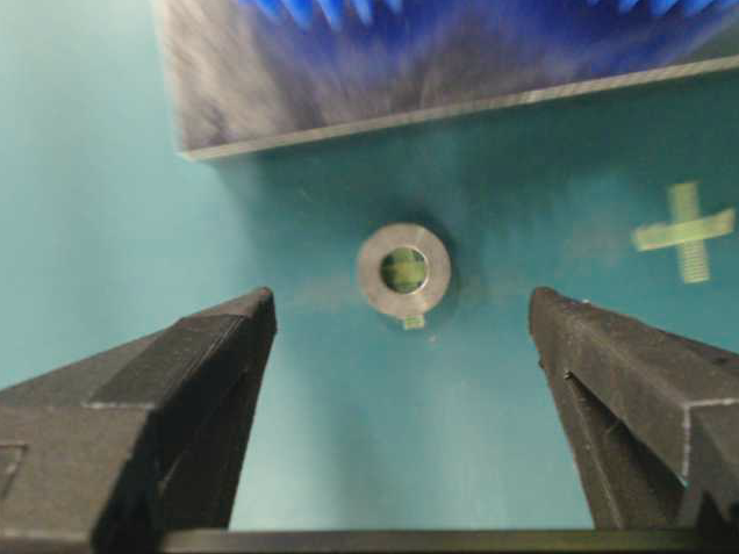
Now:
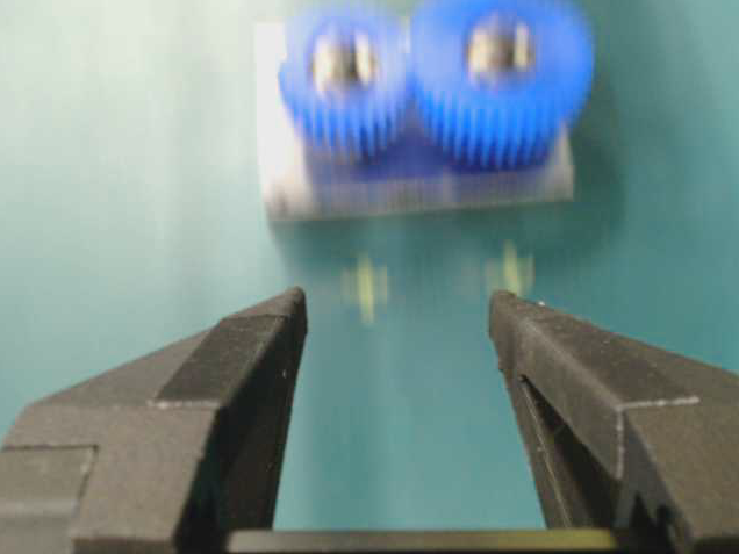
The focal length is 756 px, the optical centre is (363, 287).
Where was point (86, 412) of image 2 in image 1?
on the gripper
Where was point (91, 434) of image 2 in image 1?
on the gripper
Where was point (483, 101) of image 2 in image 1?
out of view
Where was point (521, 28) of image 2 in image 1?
out of view
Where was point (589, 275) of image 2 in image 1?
out of view
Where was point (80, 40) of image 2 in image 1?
out of view
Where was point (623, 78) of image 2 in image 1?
out of view
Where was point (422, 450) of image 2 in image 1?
out of view
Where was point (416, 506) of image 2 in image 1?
out of view
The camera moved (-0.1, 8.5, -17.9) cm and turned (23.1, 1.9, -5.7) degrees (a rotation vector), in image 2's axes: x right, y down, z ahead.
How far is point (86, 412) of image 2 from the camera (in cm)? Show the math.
In image 1: it moves with the camera, so can't triangulate
Estimated depth ~ 8.5 cm
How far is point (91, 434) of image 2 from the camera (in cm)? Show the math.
In image 1: it moves with the camera, so can't triangulate
Estimated depth ~ 8.2 cm
